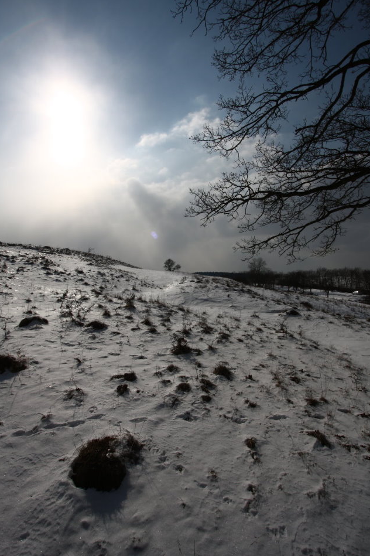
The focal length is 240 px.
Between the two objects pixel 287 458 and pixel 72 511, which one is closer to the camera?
pixel 72 511

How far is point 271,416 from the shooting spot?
4080 millimetres

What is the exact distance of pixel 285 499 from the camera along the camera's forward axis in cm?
266

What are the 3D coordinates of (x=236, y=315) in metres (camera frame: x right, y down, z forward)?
(2.57, 1.93, 11.83)

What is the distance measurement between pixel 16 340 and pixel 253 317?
31.4 ft

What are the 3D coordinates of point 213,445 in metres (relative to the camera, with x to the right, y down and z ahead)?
(0.41, 2.40, 3.32)

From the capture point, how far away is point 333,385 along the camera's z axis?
215 inches

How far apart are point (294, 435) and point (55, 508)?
332 centimetres

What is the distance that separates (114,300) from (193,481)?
909 cm

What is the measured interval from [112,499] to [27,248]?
25.2 meters

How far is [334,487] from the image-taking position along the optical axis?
2869 mm

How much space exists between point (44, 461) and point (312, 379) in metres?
5.52

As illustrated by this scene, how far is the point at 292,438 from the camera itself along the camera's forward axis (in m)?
3.60

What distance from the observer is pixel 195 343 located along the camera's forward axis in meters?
7.11

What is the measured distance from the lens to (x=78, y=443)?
3.00 metres

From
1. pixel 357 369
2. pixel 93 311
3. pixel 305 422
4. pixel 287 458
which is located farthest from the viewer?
pixel 93 311

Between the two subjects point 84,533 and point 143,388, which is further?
point 143,388

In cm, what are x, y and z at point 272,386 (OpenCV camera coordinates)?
(189, 236, 506)

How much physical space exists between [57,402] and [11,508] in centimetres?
152

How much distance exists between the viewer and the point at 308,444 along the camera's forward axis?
3506mm

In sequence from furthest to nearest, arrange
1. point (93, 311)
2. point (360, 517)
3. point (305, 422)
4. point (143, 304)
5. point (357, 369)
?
point (143, 304), point (93, 311), point (357, 369), point (305, 422), point (360, 517)

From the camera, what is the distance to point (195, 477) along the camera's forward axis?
2.81 meters

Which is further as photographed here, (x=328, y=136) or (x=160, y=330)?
(x=160, y=330)
